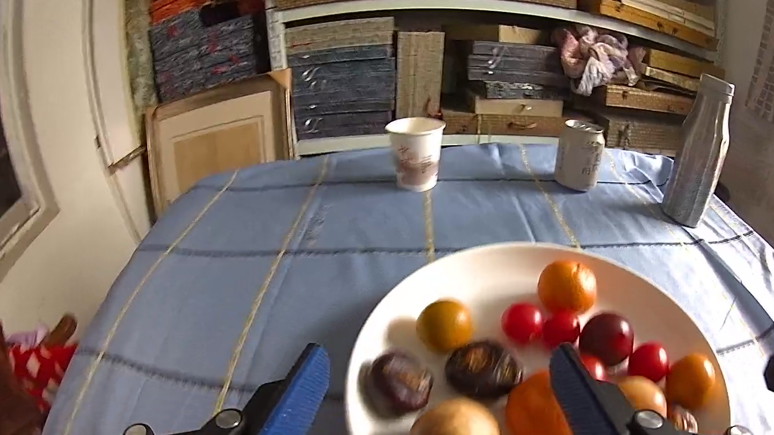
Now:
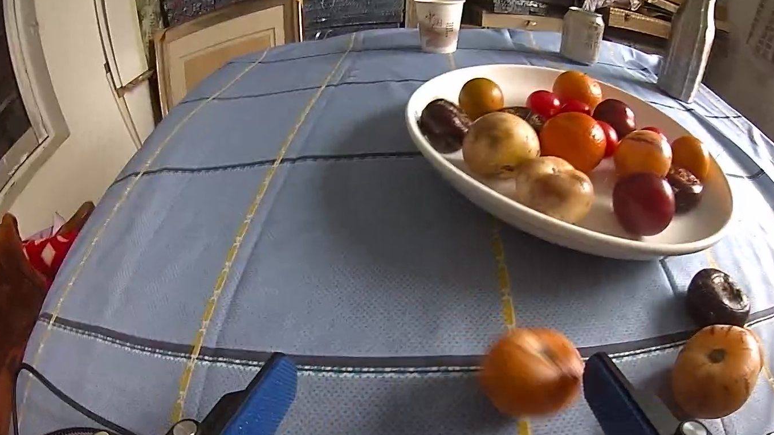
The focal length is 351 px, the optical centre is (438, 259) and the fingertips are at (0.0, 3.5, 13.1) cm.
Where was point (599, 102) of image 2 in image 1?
[590, 315]
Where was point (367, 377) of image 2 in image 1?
out of view
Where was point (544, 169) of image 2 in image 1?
out of view
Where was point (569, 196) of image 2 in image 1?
out of view
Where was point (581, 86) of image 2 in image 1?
[570, 285]
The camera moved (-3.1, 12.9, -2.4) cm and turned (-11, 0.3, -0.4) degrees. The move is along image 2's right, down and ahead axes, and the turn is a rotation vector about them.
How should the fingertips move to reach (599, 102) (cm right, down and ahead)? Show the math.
Same point in image 1: (590, 315)
Lens distortion: too large to triangulate
Estimated depth: about 27.1 cm
Right of the camera: about 14.6 cm
Down from the camera: about -14.2 cm
From the fingertips = (right, down, depth) - fingertips = (14.6, -14.2, 27.1) - (0.0, 3.5, 13.1) = (14.6, -17.7, 14.0) cm
Between the fingers? no
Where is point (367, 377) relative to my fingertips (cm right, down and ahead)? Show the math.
Same point in image 1: out of view, so can't triangulate
Estimated depth: about 14.2 cm
Right of the camera: about -3.0 cm
Down from the camera: about 5.1 cm
From the fingertips = (right, down, depth) - fingertips = (-3.0, 5.1, 14.2) - (0.0, 3.5, 13.1) = (-3.0, 1.6, 1.1) cm
Between the fingers? no
